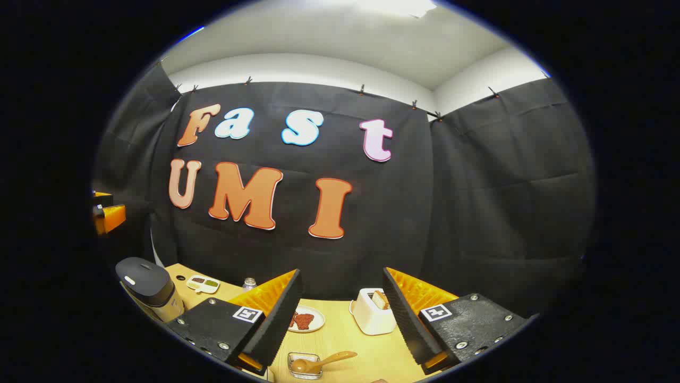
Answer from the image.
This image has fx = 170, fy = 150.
Could you figure out which of the spot at pixel 443,164 and the spot at pixel 239,174 is farther away? -> The spot at pixel 443,164
what is distance between the spot at pixel 215,114 and the spot at pixel 239,174 -> ~496mm
Depth to the spot at pixel 377,247, please. -> ~794mm
The spot at pixel 230,102 — depth? -> ~712mm
Find which of the spot at pixel 383,298 and the spot at pixel 215,114 lies farther from the camera. -> The spot at pixel 215,114
What's the depth of the spot at pixel 465,201 in this frame? -> ~700mm
